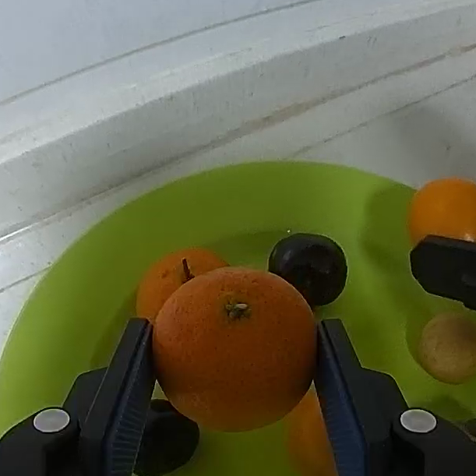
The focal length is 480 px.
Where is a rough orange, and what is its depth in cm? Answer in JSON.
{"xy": [234, 359], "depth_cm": 9.4}
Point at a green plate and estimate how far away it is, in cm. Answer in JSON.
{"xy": [53, 304], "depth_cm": 17.2}
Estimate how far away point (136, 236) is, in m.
0.194
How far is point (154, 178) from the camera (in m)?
0.240
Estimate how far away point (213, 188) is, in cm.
20.8
